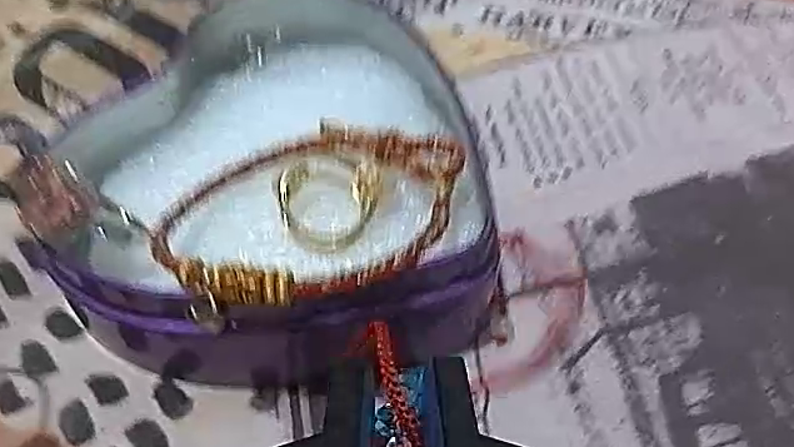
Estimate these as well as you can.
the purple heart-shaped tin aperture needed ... 0.093 m
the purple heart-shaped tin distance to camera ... 0.136 m
